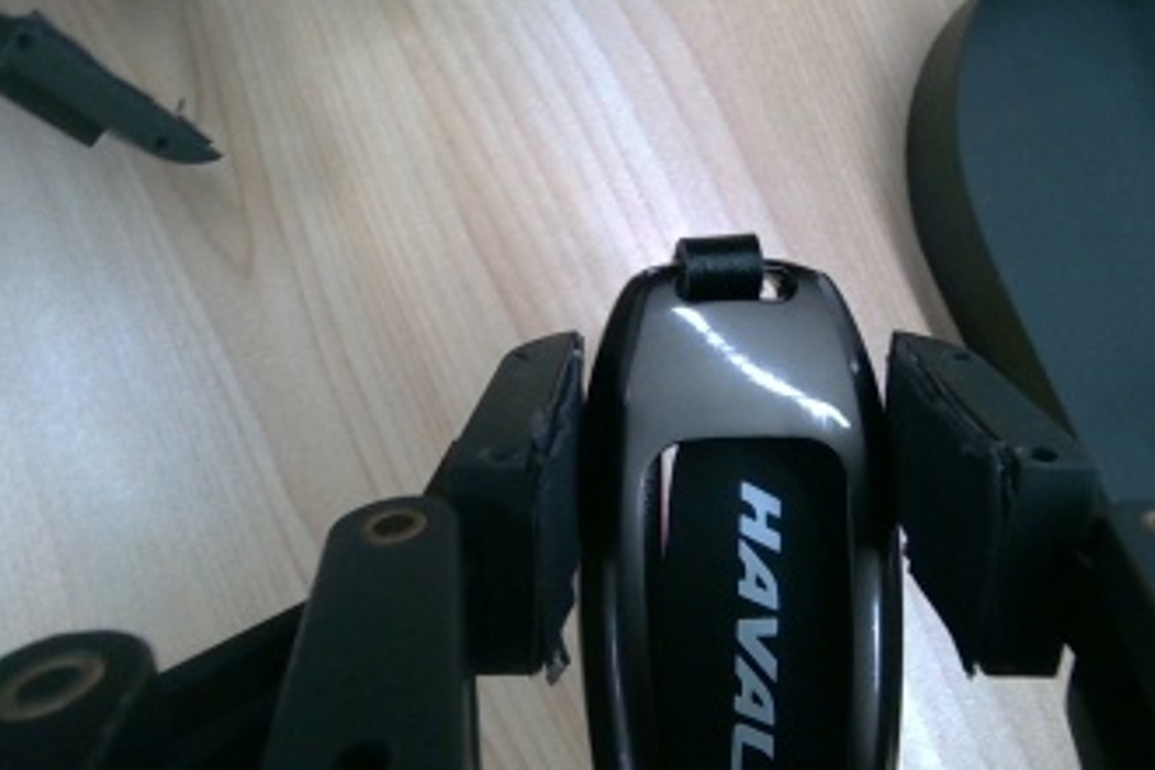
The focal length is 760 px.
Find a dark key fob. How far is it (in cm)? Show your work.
Location: (740, 610)
Edge pixels: (582, 502), (890, 502)
Apparent span = 890 - 582 = 308 px
Real span: about 3.4 cm
Depth = focal length * real span / apparent span = 760 * 3.4 / 308 = 8.4 cm
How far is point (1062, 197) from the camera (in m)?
0.22
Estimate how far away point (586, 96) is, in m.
0.20
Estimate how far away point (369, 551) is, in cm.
6.1
